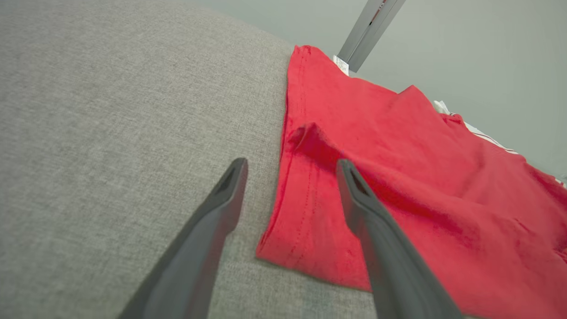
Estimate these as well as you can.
- larger camera distance the bench at <105, 111> or the garment at <428, 170>: the garment
- the point at <314, 294> camera depth: 0.109 m
- camera-to-point at <508, 258> distance: 0.154 m
- the point at <90, 20> z-depth: 0.180 m
